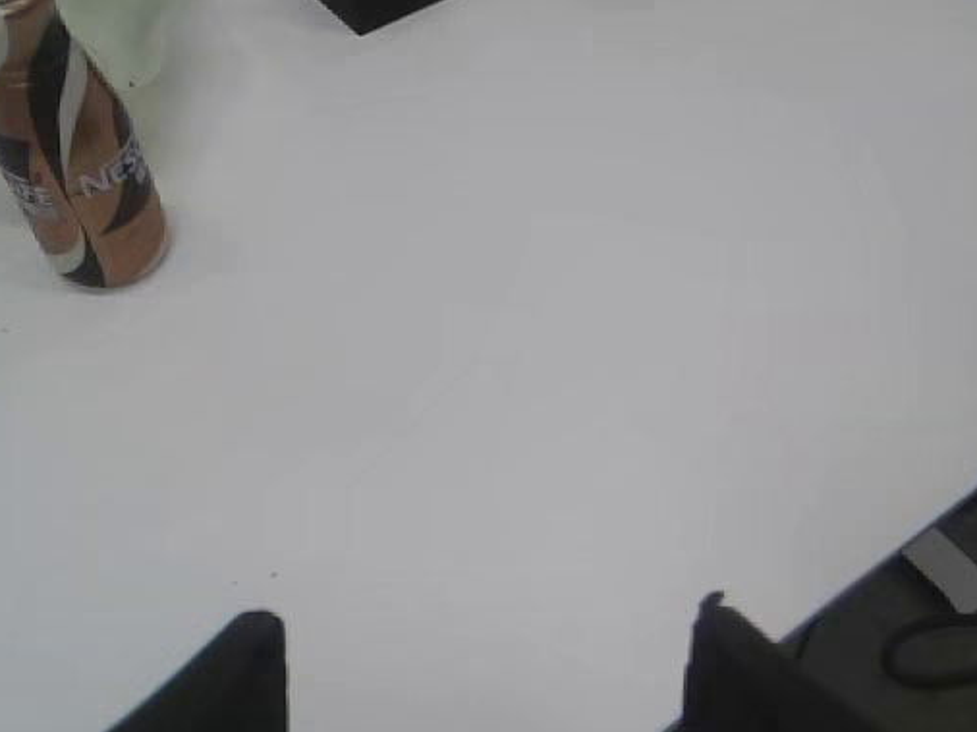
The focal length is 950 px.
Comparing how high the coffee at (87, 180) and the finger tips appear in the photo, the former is higher.
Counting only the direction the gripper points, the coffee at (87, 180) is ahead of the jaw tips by 306 millimeters.
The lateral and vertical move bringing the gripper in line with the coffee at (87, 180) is 163 millimeters left and 25 millimeters up.
